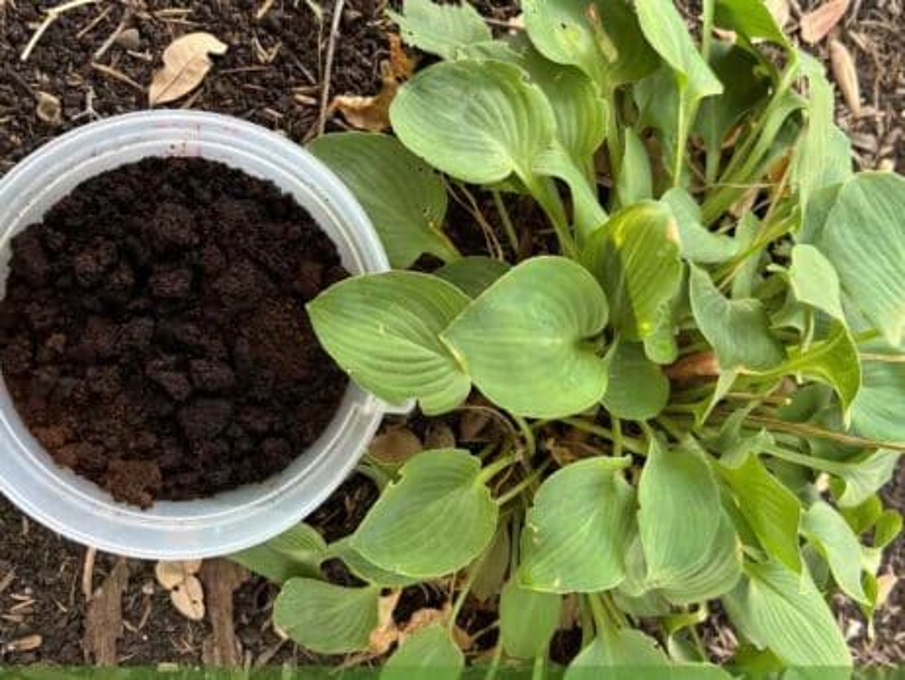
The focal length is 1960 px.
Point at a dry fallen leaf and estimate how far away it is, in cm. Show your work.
Pixel: (184, 67)
Edges: (151, 104), (212, 36)
Size in the image = √((212 − 151)² + (104 − 36)²) = 91 px
Physical size ≈ 3.4 cm
Distance = focal length × physical size ÷ size in the image = 1960 × 3.4 ÷ 91 = 73.2 cm
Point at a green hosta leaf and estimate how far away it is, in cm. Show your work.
Pixel: (536, 339)
Edges: (522, 415), (550, 256)
Size in the image = √((550 − 522)² + (415 − 256)²) = 161 px
Physical size ≈ 5.1 cm
Distance = focal length × physical size ÷ size in the image = 1960 × 5.1 ÷ 161 = 62.1 cm
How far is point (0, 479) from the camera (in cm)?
66.8
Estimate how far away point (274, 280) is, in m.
0.692
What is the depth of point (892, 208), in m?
0.632
